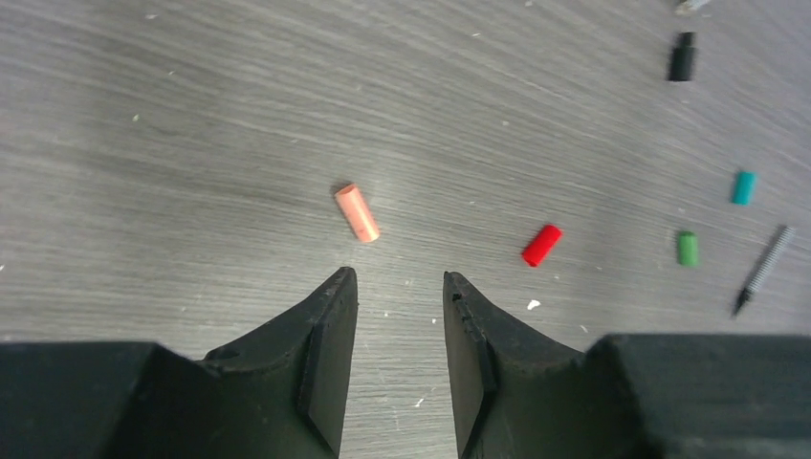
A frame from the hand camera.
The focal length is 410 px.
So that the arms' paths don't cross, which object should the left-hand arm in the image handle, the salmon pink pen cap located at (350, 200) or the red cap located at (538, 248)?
The salmon pink pen cap.

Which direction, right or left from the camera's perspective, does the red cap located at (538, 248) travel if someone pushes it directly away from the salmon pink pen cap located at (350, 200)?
Right.

